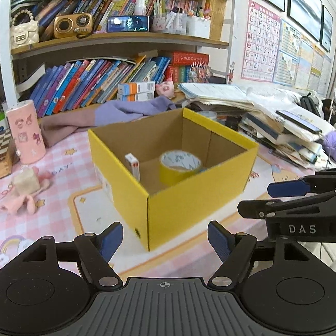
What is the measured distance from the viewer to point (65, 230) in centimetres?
28.5

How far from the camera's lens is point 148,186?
1.284 ft

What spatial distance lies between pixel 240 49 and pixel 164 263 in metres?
1.46

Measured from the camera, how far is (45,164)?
441mm

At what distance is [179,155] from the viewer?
0.43 metres

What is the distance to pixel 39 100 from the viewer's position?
1.903 feet

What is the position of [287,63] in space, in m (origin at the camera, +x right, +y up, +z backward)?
(1.214, 1.090, -1.482)

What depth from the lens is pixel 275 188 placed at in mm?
205

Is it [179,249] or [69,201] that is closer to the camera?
[179,249]

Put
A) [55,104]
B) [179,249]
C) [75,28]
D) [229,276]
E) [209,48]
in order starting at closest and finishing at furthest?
[229,276] → [179,249] → [75,28] → [55,104] → [209,48]

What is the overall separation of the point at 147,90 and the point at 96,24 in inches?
13.85

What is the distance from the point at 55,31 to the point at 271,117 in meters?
0.74

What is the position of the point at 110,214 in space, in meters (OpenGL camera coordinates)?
(-0.102, -0.082, -0.326)

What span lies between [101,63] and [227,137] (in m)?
0.57

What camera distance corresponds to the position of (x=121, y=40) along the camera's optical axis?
63.3cm

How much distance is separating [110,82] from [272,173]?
664mm

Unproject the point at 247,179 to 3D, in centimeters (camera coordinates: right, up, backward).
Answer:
(15.9, -2.1, -36.6)

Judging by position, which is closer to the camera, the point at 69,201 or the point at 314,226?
the point at 314,226

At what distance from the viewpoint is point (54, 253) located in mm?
71

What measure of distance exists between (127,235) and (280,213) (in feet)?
0.79

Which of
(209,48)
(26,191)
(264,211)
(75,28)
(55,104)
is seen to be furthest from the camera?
(209,48)

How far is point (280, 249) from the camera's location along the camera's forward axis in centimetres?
7.4

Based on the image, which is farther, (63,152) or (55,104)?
(55,104)
